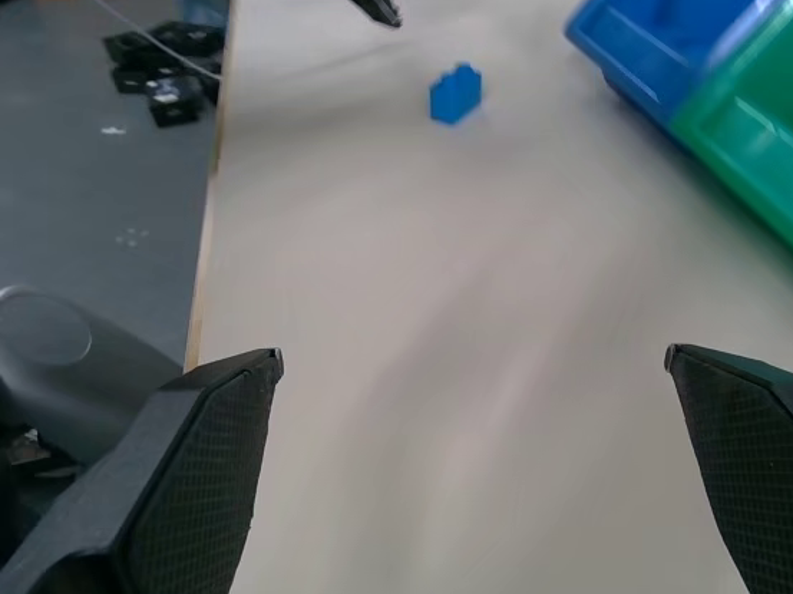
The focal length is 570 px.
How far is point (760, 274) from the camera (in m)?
0.21
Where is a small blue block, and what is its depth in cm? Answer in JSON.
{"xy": [456, 91], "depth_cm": 29.3}
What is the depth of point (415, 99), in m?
0.32
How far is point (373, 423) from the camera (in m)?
0.17
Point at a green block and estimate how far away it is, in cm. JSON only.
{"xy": [766, 122], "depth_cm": 21.4}
